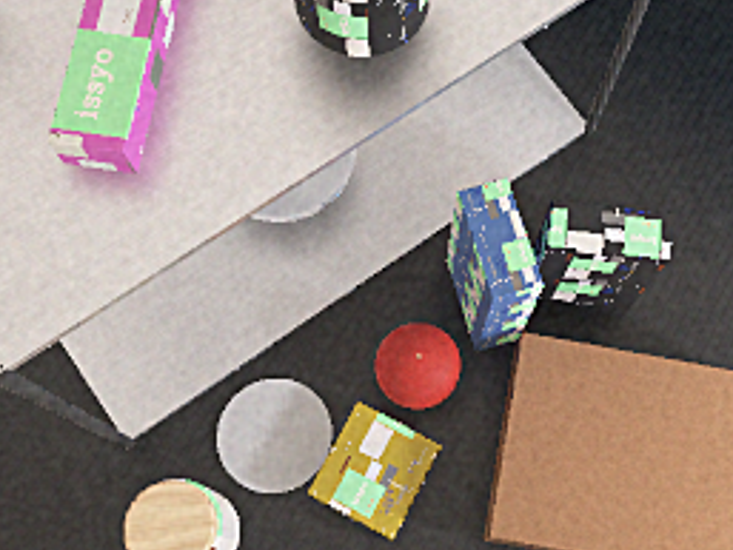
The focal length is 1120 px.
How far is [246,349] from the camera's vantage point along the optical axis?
97.7 centimetres

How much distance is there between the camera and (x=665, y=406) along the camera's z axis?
2.933 ft

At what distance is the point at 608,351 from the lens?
0.907m

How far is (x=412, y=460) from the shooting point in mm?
926

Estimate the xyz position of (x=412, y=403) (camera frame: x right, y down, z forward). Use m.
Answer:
(0.039, 0.105, 0.923)

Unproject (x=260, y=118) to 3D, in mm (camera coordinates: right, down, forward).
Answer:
(-64, -96, 695)

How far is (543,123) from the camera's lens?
102.5cm

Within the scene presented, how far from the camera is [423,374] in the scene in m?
0.909

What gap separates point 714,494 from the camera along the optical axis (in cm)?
87.4

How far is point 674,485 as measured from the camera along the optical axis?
2.878 feet

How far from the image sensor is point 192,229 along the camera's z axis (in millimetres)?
677
